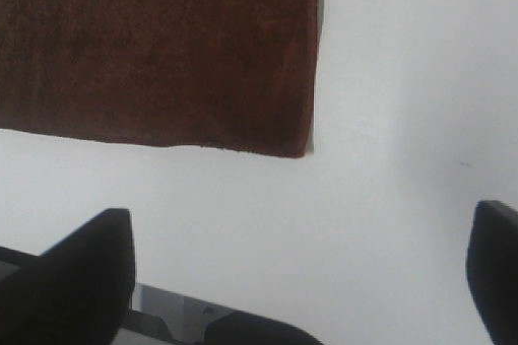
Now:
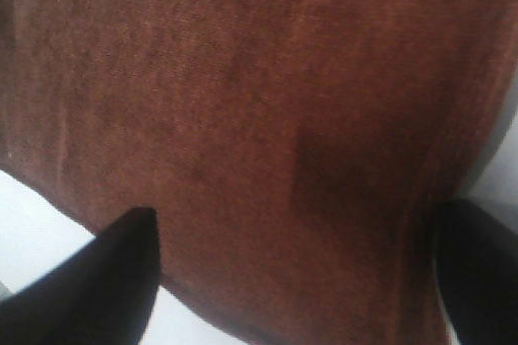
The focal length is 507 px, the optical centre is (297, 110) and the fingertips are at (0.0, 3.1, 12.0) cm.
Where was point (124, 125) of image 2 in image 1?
[92, 48]
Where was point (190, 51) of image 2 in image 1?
out of view
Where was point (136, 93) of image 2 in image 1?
[102, 23]
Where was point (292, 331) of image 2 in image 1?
[220, 129]
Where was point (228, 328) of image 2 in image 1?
[181, 145]
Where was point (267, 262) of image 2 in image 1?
[202, 95]
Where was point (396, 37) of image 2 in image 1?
out of view
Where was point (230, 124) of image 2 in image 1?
[171, 20]
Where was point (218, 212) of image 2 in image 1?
[166, 78]
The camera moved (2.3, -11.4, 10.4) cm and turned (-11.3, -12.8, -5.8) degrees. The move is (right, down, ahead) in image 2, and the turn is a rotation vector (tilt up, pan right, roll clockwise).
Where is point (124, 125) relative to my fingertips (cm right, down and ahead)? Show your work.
Match in image 1: (92, 48)
Lens distortion: small
Corrected for the turn = (92, 48) rotated by (11.3, 12.8, 5.8) degrees = (221, -65)
Shift in y = -65 − 125 = -190 px
Pixels from centre = -65 − 110 = -175 px
Depth = (focal length × move down − pixels from centre × move ahead) / shift = (507 × (-11.4) − (-175) × 10.4) / (-190) = (-5779.8 − (-1820)) / (-190) = -3959.8 / (-190) = 20.8 cm
Right of the camera = (x − centre x) × depth / focal length = (124 − 297) × 20.8 / 507 = -7.1 cm
Down from the camera = (y − centre y) × depth / focal length = (125 − 110) × 20.8 / 507 = 0.6 cm
From the fingertips = (right, down, depth) − fingertips = (-7.1, 0.6, 20.8) − (0.0, 3.1, 12.0) = (-7.1, -2.5, 8.8) cm
Is that point where the fingertips would close? no
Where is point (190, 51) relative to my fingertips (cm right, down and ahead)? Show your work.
Match in image 1: out of view, so can't triangulate
Depth by eye ≈ 17.5 cm
Right of the camera = (x − centre x) × depth / focal length = (190 − 297) × 17.5 / 507 = -3.7 cm
Down from the camera = (y − centre y) × depth / focal length = (51 − 110) × 17.5 / 507 = -2.0 cm
From the fingertips = (right, down, depth) − fingertips = (-3.7, -2.0, 17.5) − (0.0, 3.1, 12.0) = (-3.7, -5.1, 5.5) cm
Is that point where the fingertips would close? no
